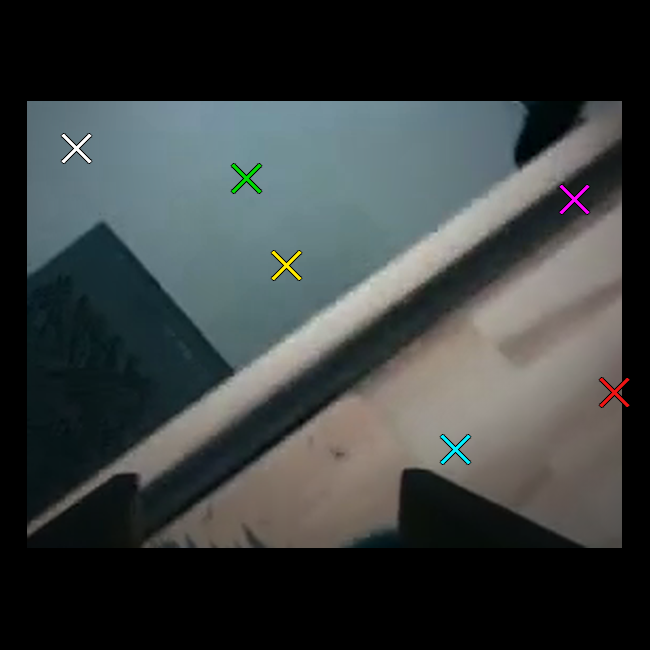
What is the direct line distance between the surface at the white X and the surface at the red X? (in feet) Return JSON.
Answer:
{"result_ft": 3.8}
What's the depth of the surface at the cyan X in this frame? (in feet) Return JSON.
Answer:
{"result_ft": 1.2}
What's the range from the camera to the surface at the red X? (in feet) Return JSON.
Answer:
{"result_ft": 1.3}
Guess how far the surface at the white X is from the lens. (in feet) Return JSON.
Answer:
{"result_ft": 4.3}
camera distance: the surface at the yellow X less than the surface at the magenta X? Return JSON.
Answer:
{"result": false}
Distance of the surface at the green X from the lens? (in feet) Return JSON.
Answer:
{"result_ft": 4.2}
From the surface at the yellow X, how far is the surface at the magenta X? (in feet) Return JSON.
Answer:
{"result_ft": 2.7}
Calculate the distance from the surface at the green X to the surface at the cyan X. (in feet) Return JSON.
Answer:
{"result_ft": 3.2}
